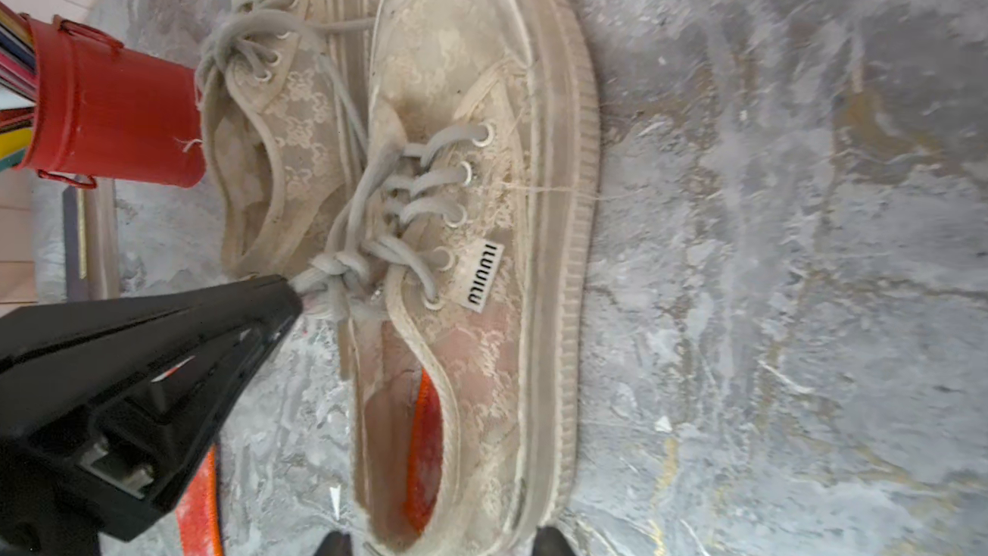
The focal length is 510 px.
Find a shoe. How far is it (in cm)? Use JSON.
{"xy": [472, 202], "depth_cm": 19.3}
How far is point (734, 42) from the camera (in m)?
0.187
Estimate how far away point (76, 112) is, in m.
0.332
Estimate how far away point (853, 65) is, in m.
0.166
